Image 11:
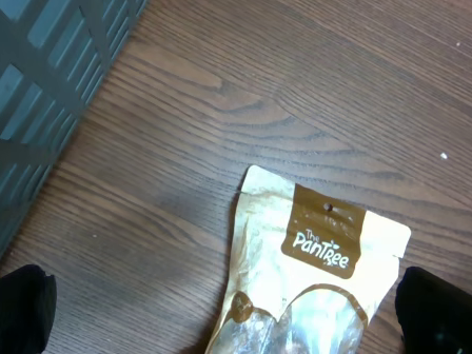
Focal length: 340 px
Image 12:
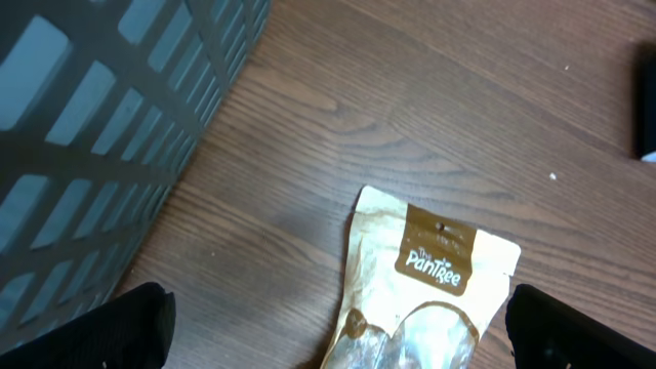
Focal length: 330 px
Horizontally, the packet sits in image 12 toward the right.
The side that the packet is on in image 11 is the right.
